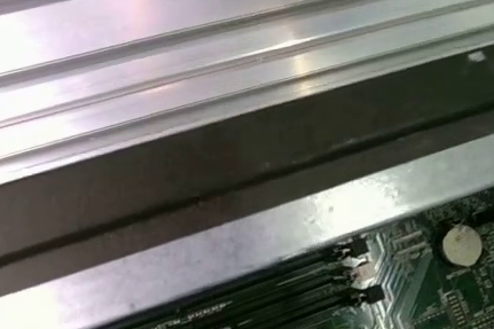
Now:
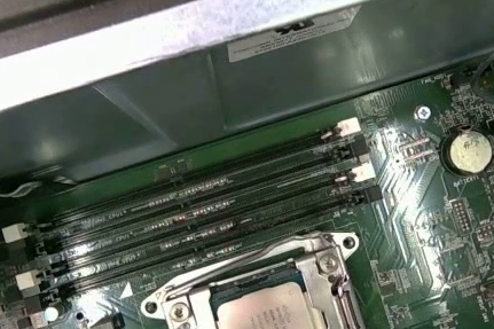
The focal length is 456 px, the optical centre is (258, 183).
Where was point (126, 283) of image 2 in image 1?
out of view
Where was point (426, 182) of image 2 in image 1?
[422, 276]
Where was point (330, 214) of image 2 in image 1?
[329, 313]
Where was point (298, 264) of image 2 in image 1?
out of view
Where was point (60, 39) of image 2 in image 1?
[165, 241]
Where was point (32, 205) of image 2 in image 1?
hidden
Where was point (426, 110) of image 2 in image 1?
hidden
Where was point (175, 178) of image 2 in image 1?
hidden
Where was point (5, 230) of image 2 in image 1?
out of view
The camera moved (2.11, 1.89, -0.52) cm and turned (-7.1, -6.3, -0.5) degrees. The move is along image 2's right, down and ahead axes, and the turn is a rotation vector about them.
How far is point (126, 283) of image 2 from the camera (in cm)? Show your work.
Match in image 1: out of view, so can't triangulate
Depth ≈ 20.6 cm
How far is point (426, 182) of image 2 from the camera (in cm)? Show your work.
Match in image 1: (422, 276)
Lens distortion: small
Corrected for the turn = (422, 276) rotated by (7.1, 6.3, 0.5) degrees = (477, 223)
Shift in x = 477 − 426 = 51 px
Pixels from centre = 477 − 258 = 219 px
Depth = (focal length × move right − pixels from centre × move ahead) ÷ shift = (456 × 2.11 − 219 × (-0.52)) ÷ 51 = (962.16 − (-113.88)) ÷ 51 = 1076.04 ÷ 51 = 21.1 cm
